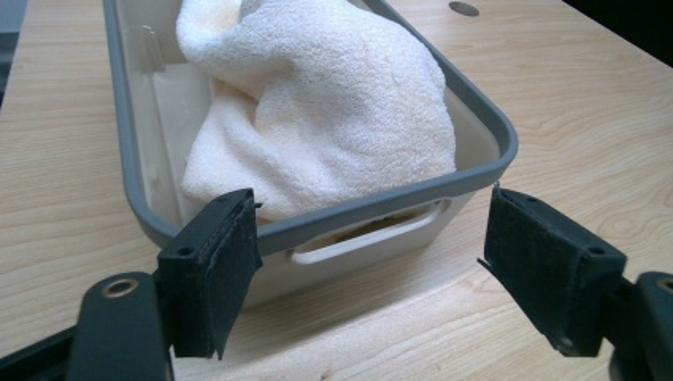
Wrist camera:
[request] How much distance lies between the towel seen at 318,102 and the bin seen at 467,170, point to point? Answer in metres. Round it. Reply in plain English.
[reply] The towel seen at 318,102 and the bin seen at 467,170 are 0.08m apart.
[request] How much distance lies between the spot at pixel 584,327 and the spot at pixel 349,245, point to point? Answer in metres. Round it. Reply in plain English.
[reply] The spot at pixel 584,327 and the spot at pixel 349,245 are 0.11m apart.
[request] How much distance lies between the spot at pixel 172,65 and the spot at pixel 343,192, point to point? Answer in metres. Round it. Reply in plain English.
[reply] The spot at pixel 172,65 and the spot at pixel 343,192 are 0.24m apart.
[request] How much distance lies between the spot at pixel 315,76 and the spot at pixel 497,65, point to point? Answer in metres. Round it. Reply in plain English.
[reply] The spot at pixel 315,76 and the spot at pixel 497,65 are 0.35m apart.
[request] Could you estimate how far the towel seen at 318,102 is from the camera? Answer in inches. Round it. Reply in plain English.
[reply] Along the camera's viewing axis, the towel seen at 318,102 is 7in out.
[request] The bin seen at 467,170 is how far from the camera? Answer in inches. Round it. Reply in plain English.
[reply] The camera sees the bin seen at 467,170 at a depth of 6in.
